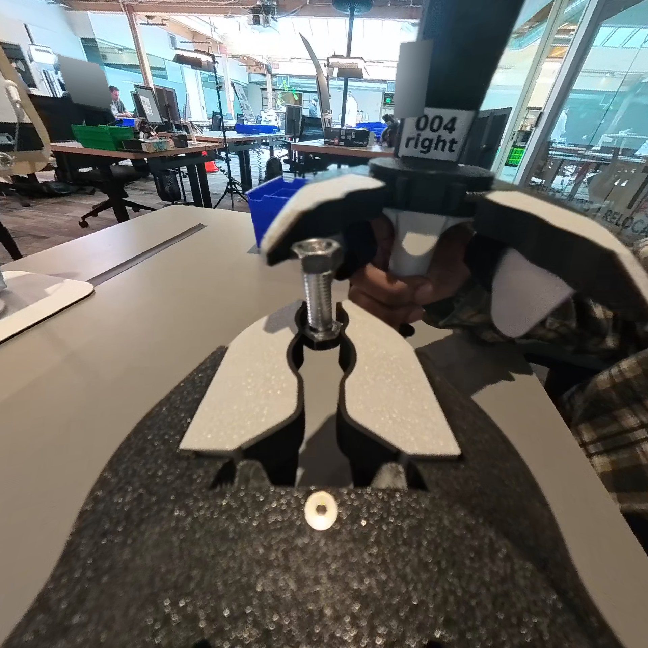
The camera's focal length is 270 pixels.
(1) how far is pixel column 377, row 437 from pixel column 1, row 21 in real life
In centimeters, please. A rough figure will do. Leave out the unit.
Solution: 821
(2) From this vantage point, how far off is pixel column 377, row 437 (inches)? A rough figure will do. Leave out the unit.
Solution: 3
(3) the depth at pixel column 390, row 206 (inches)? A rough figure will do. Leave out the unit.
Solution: 6
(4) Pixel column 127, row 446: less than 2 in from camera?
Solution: no
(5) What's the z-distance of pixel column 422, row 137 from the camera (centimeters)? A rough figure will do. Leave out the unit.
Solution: 17
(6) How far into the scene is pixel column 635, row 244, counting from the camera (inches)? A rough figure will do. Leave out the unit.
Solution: 11
